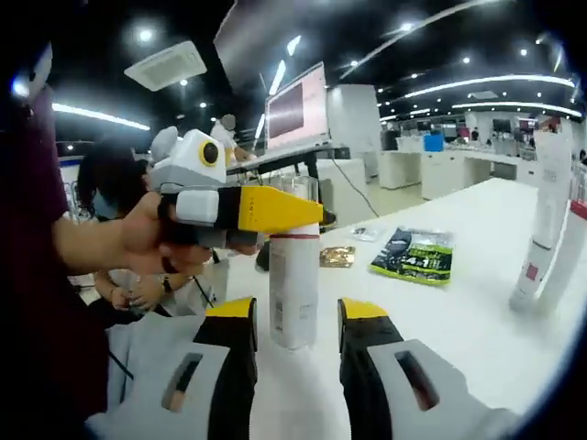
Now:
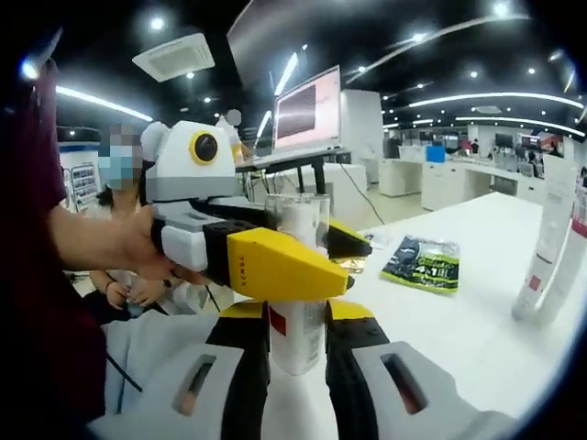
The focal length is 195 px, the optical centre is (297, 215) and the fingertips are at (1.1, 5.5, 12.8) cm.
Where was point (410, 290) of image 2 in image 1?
[400, 282]
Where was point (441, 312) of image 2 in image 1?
[434, 304]
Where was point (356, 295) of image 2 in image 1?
[346, 290]
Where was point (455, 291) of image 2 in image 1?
[447, 282]
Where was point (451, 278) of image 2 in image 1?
[443, 269]
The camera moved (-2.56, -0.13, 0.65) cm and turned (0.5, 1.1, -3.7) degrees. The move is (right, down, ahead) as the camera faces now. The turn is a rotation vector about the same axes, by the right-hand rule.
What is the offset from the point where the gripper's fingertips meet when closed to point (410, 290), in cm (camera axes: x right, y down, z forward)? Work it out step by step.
Same point in image 1: (400, 282)
Lens distortion: too large to triangulate
Estimated depth ≈ 21.0 cm
Right of the camera ≈ 14.8 cm
Down from the camera ≈ 9.8 cm
From the fingertips = (right, down, depth) − fingertips = (14.8, 9.8, 21.0) − (1.1, 5.5, 12.8) = (13.7, 4.3, 8.2) cm
Would closing now pinch that exact spot? no
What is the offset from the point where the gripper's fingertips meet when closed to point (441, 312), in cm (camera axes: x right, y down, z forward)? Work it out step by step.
Same point in image 1: (434, 304)
Lens distortion: too large to triangulate
Estimated depth ≈ 15.8 cm
Right of the camera ≈ 16.8 cm
Down from the camera ≈ 11.3 cm
From the fingertips = (right, down, depth) − fingertips = (16.8, 11.3, 15.8) − (1.1, 5.5, 12.8) = (15.7, 5.8, 3.0) cm
Would closing now pinch that exact spot? no
